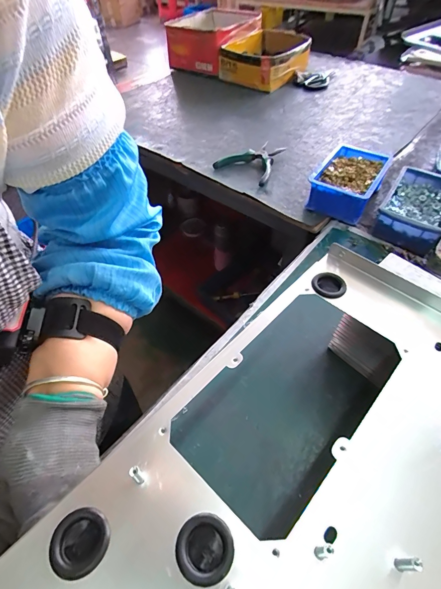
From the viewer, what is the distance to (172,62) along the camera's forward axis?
0.960m

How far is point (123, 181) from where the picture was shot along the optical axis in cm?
26.2

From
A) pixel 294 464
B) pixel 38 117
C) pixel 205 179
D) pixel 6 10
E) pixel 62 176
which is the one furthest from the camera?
pixel 205 179

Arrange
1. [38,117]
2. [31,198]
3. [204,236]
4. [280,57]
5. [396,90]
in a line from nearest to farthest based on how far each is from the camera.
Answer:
[38,117], [31,198], [280,57], [396,90], [204,236]

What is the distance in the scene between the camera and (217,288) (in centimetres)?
115.4

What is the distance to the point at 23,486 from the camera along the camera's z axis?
0.677ft

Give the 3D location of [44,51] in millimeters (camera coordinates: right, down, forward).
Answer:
(-94, -130, 173)

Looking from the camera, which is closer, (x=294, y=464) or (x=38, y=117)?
(x=38, y=117)

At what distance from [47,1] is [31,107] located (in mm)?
50

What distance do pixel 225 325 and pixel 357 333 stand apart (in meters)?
0.689

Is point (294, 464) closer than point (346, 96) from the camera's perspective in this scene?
Yes

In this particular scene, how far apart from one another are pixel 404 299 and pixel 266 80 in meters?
0.752

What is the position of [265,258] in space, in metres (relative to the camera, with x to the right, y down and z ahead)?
(0.151, -0.120, 1.097)

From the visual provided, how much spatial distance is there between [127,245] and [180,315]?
0.860m

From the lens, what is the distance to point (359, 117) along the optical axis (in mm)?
756

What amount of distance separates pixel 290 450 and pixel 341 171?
453 mm

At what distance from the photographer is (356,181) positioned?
0.524 metres

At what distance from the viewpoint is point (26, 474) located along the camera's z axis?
0.208 metres

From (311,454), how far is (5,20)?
0.374 m

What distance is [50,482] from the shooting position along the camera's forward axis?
207 mm

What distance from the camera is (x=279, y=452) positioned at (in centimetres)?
31.3

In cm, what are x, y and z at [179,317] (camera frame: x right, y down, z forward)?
(-14.6, 8.2, 115.2)

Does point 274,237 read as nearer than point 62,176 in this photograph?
No
